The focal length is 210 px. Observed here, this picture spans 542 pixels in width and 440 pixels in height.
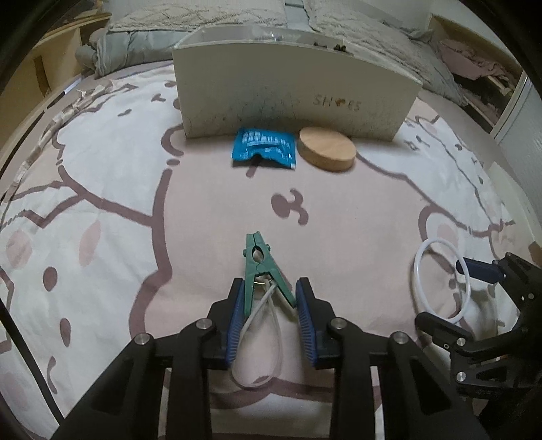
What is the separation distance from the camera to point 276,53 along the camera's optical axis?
0.458 ft

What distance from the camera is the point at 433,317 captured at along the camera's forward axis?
0.109 m

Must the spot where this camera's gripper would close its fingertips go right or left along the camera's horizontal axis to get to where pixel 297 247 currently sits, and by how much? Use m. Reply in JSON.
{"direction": "right", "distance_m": 0.021}

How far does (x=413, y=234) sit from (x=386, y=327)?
9.8cm

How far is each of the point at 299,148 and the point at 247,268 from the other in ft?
0.472

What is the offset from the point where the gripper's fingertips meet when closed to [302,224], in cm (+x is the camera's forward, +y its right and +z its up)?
(3.0, 2.6, 4.1)

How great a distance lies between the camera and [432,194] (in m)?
0.204

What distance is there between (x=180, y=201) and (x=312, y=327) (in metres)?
0.138

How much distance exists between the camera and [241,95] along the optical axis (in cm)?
17.8

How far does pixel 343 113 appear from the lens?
0.213 m

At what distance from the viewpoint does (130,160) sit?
0.594ft

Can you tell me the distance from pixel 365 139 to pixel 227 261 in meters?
0.243

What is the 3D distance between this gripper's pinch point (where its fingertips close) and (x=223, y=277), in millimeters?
30

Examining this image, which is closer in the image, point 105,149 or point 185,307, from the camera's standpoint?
point 185,307

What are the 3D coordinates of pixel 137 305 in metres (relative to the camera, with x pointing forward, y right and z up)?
(0.113, -0.089, -0.049)

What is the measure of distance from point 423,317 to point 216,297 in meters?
0.152

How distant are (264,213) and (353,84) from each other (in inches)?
7.05

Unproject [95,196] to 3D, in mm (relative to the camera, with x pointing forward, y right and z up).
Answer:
(153, -176, 36)

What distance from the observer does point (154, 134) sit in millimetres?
206

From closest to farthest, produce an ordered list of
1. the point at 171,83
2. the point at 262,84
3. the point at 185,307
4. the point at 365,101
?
the point at 185,307
the point at 262,84
the point at 365,101
the point at 171,83

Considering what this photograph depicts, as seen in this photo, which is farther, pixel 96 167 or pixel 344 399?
pixel 96 167

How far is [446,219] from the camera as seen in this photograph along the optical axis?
18.6cm

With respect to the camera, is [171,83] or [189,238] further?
[171,83]

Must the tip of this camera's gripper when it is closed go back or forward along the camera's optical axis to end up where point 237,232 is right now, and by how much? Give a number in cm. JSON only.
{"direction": "forward", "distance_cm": 2.1}

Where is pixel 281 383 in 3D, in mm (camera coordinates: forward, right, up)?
(100, 7, -90)

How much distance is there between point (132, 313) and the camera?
110 millimetres

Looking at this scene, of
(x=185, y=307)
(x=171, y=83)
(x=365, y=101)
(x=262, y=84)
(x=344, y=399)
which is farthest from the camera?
(x=171, y=83)
